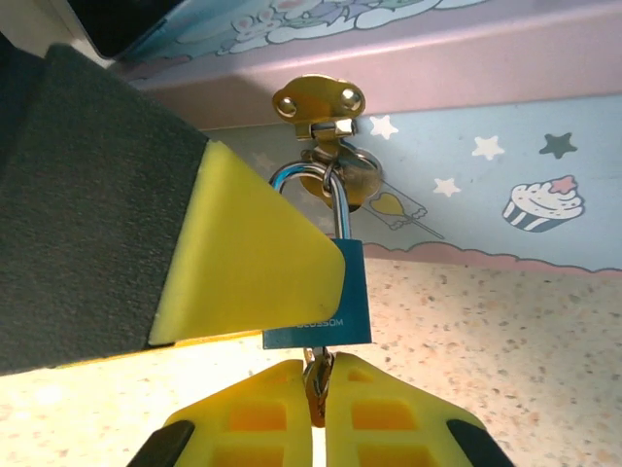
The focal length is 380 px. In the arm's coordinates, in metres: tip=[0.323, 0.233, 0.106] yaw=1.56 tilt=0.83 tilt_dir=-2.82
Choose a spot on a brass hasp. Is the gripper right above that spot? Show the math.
Brass hasp: pixel (319, 102)
Spot straight below the gripper: (385, 369)
Gap right in the image ≈ 0.009 m (measured in the arm's xy plane; from this camera angle, the point appears left of the landing spot)
Gap up in the image ≈ 0.062 m
Image right, in the arm's axes = (cos(yaw), sin(yaw)) = (cos(1.56), sin(1.56)) = (0.011, 1.000)
Image up, in the arm's axes = (-sin(yaw), cos(yaw)) = (-1.000, 0.011)
Move = gap right · image right + gap up · image up = 0.009 · (0.011, 1.000) + 0.062 · (-1.000, 0.011) = (-0.062, 0.010) m
Target = tip + move = (0.323, 0.233) + (-0.062, 0.010) = (0.261, 0.243) m
Distance to move = √((-0.062)² + 0.010²) = 0.063 m
Lined up (within 0.02 m)? 0.063 ≥ 0.02, so no
